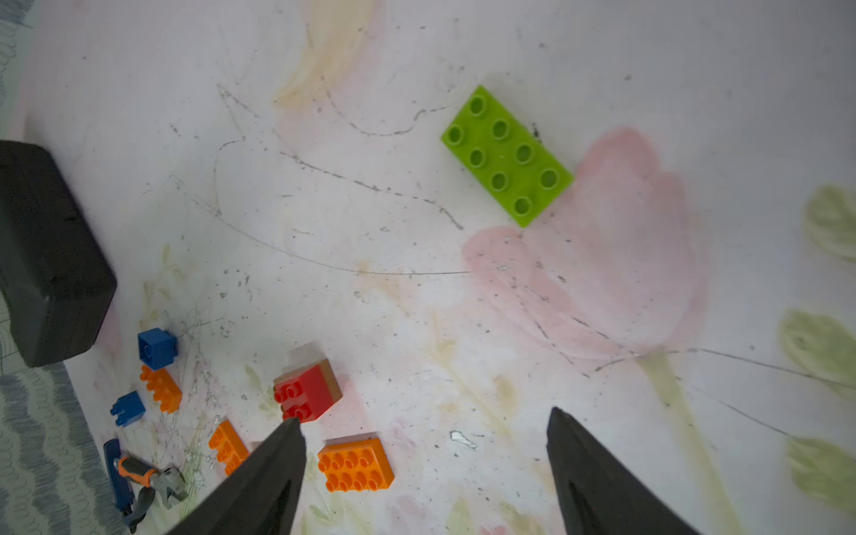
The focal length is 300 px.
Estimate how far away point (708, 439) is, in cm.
13.8
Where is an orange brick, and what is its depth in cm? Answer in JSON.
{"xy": [352, 463], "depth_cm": 22.8}
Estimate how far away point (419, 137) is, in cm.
17.6
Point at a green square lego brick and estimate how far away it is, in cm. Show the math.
Pixel: (515, 168)
Endpoints: (458, 113), (549, 204)
Apparent size = √((549 - 458)² + (204 - 113)²) = 129 px
Real size ≈ 6.2 cm
Distance = focal length · real size / apparent size = 300 · 6.2 / 129 = 14.4 cm
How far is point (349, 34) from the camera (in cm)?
18.5
